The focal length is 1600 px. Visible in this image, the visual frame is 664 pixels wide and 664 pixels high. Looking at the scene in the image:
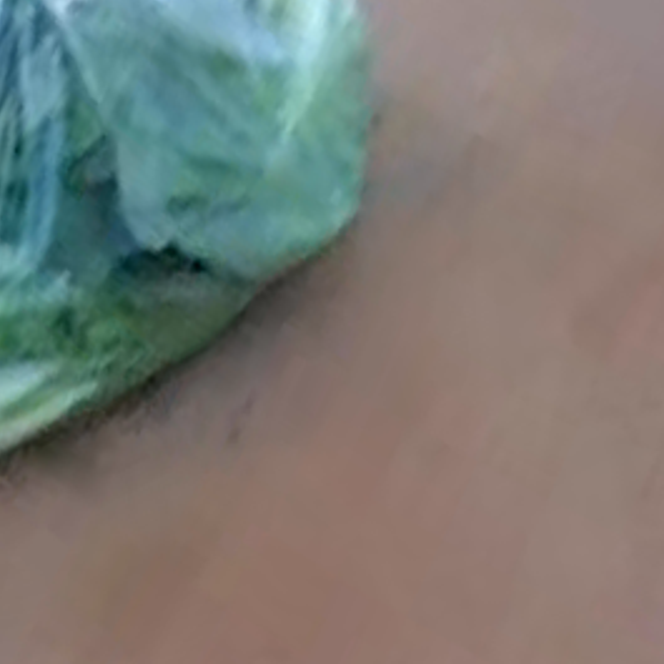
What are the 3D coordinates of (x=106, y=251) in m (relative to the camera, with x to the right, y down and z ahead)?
(-0.104, -0.037, 0.732)

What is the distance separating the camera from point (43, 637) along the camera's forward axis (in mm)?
735

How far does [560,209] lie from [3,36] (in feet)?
1.26

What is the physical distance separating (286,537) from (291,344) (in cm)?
12.6

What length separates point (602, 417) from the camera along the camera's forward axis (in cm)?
79.9

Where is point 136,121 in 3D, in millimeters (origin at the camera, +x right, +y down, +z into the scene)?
(-90, -96, 731)

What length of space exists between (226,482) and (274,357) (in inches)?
3.12

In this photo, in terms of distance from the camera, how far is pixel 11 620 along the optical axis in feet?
2.43

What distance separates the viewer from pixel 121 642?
72.8cm

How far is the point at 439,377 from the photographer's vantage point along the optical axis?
0.82 metres

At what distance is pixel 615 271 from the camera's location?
3.182 feet

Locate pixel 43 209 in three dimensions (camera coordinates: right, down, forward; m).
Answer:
(-0.132, -0.056, 0.727)

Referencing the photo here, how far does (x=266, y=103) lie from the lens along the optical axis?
766 millimetres

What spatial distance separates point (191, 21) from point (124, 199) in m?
0.09

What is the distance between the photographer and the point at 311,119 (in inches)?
31.62

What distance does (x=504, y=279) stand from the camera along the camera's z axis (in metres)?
0.96
